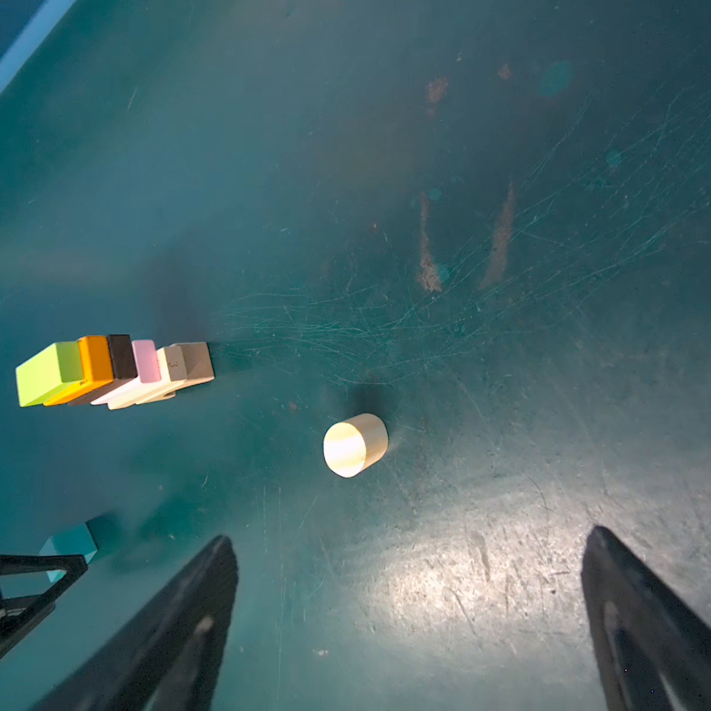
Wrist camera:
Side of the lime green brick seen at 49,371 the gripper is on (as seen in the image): right
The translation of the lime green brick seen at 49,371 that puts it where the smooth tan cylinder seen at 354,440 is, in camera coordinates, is 7.3 inches right, 1.5 inches down and 0.2 inches back.
